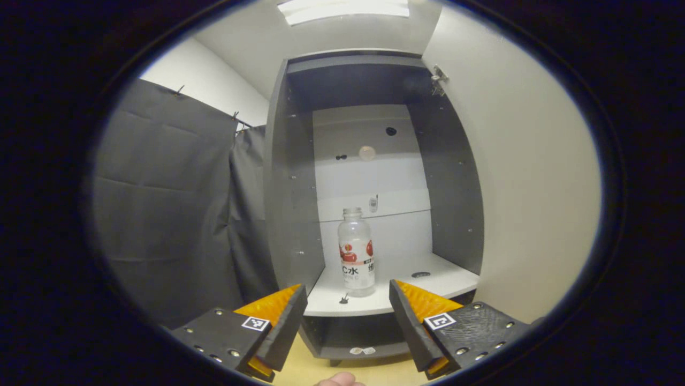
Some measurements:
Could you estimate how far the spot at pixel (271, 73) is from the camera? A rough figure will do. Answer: The spot at pixel (271, 73) sits 70 inches from the camera.
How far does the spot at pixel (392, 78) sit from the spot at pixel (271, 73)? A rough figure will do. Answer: Between the spot at pixel (271, 73) and the spot at pixel (392, 78), the distance is 97 inches.
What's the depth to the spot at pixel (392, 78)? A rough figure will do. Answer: From the viewpoint of this photo, the spot at pixel (392, 78) is 15 inches away.
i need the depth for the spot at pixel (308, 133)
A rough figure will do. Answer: The estimated depth of the spot at pixel (308, 133) from the camera is 20 inches.
